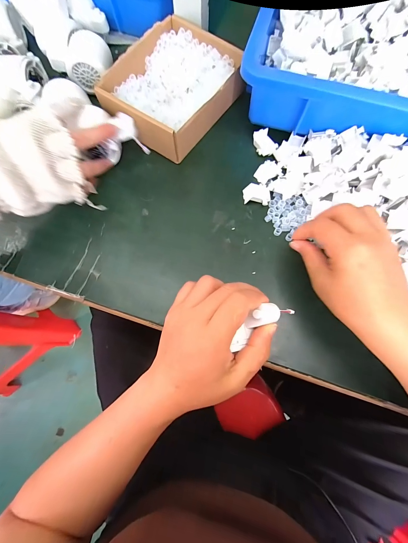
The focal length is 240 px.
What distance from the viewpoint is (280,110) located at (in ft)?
1.053

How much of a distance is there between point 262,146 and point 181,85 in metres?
0.155

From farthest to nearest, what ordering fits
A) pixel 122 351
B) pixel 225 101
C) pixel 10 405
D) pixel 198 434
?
pixel 10 405 > pixel 122 351 > pixel 198 434 > pixel 225 101

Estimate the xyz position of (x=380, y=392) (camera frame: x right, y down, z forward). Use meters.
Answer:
(0.186, 0.127, 0.256)

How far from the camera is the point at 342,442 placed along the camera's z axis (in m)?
0.484

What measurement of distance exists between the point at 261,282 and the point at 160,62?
1.143ft

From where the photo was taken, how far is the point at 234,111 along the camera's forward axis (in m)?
0.354

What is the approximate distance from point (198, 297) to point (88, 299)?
0.144 meters

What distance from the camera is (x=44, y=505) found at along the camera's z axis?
234 mm

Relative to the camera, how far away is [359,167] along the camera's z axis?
0.284m

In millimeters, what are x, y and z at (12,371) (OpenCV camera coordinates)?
(-674, 354, 855)

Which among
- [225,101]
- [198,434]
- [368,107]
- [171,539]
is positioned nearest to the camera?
[171,539]

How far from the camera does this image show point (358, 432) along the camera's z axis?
0.476m

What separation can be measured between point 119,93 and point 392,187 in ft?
1.177

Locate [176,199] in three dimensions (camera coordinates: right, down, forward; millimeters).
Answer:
(-36, -95, 321)

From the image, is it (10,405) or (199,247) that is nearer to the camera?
(199,247)

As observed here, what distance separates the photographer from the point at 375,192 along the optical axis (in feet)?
0.904

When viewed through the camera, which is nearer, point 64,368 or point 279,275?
point 279,275

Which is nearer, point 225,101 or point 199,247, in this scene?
point 199,247

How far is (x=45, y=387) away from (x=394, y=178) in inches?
50.75

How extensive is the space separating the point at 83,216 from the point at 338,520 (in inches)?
21.87

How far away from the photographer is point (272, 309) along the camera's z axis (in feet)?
0.699

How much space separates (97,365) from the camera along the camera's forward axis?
1.457 feet
